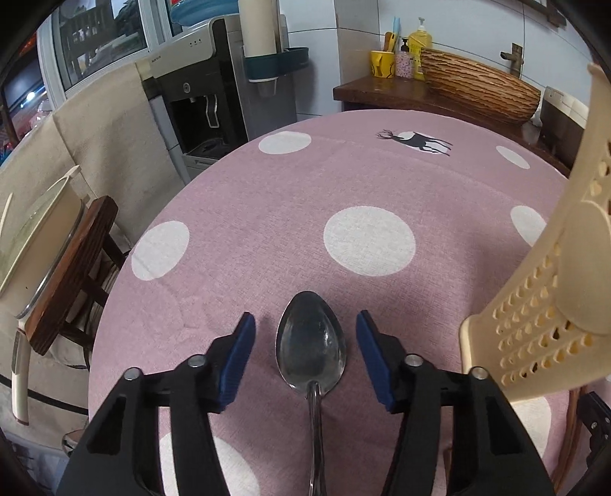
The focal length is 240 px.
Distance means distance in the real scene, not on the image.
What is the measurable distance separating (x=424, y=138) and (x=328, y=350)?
0.31m

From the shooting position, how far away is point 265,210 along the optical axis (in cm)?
19.9

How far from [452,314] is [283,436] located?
122 millimetres

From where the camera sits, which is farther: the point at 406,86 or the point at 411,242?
the point at 406,86

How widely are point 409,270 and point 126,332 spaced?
0.709ft

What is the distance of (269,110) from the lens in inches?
22.35

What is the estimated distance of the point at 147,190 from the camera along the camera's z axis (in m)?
0.64

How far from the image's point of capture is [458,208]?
18.1 cm

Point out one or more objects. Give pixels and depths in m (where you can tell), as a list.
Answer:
- metal spoon (311, 343): 0.112 m
- bench (70, 273)

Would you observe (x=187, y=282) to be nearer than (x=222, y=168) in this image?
Yes

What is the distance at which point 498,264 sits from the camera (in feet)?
0.46

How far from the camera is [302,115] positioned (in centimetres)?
68.1

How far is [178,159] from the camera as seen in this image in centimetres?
69.9

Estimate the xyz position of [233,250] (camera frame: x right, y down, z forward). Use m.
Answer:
(-0.056, -0.004, 0.175)

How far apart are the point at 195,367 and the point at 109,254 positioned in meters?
0.34

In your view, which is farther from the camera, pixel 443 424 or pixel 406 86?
pixel 406 86

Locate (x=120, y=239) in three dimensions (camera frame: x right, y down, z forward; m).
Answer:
(-0.634, -0.057, 0.617)

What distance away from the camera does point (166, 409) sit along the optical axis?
0.10m
